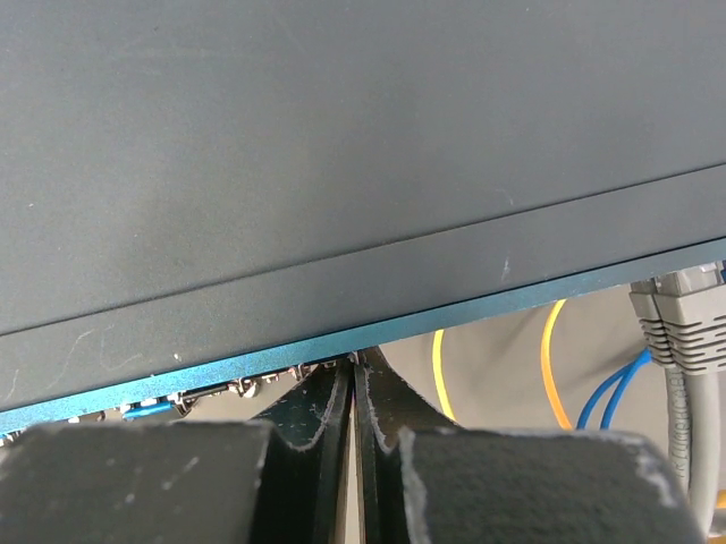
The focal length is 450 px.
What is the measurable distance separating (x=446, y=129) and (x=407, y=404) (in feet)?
0.18

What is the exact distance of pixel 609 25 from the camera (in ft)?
0.30

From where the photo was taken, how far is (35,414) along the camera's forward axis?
0.10 metres

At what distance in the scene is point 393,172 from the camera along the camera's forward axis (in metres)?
0.09

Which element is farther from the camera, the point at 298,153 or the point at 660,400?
the point at 660,400

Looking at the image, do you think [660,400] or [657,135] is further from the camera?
[660,400]

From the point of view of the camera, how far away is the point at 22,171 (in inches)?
3.59

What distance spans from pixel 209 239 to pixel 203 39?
0.04m

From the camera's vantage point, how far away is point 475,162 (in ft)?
0.31

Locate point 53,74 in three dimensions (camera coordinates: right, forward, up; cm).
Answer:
(-6.4, 9.0, 4.1)

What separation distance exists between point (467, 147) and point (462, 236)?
19 mm

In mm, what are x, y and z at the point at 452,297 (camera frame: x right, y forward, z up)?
(19, 95, -5)

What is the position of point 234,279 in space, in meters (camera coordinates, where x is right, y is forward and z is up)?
(-0.027, 0.094, -0.001)

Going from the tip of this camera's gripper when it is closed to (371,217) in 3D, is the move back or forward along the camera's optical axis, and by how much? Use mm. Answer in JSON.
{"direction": "back", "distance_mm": 56}

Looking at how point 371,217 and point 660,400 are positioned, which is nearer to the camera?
point 371,217

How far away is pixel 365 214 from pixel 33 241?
70mm

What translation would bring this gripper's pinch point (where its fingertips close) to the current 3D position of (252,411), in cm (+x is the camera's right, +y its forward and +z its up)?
(-9.4, 24.3, -10.1)

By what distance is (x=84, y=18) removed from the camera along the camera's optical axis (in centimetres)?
9.0

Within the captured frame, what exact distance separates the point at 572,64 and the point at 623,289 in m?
0.35

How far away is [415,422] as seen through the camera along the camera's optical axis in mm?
74

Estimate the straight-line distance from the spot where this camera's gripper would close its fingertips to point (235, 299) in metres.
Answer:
0.06

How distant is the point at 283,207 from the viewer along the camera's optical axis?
9.3cm

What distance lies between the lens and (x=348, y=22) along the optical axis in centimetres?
9.1

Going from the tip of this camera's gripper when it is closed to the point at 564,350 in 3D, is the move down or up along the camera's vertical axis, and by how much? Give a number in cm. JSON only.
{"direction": "down", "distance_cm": 4.6}

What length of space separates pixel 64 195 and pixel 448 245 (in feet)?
0.27
